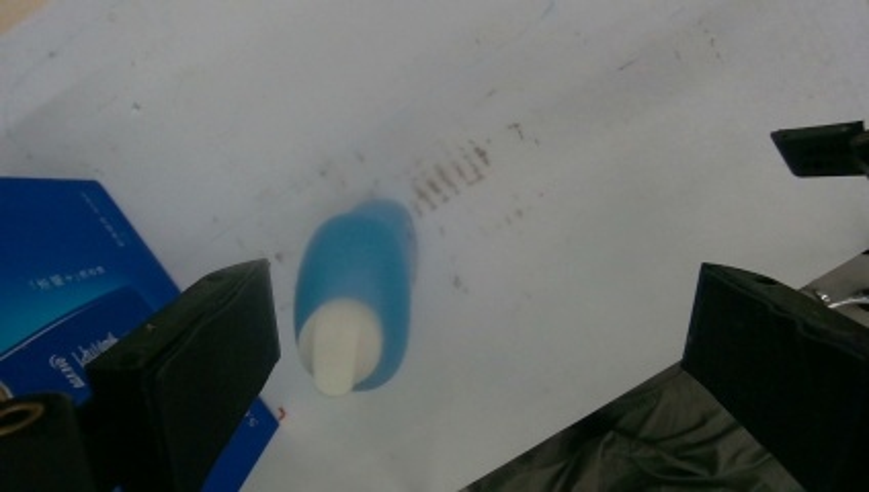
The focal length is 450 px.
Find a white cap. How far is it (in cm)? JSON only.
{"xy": [343, 333], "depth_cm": 17.2}
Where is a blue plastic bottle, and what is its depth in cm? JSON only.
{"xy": [353, 281], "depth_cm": 18.9}
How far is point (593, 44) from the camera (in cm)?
33.8
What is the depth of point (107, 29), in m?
0.329
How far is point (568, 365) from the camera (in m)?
0.379
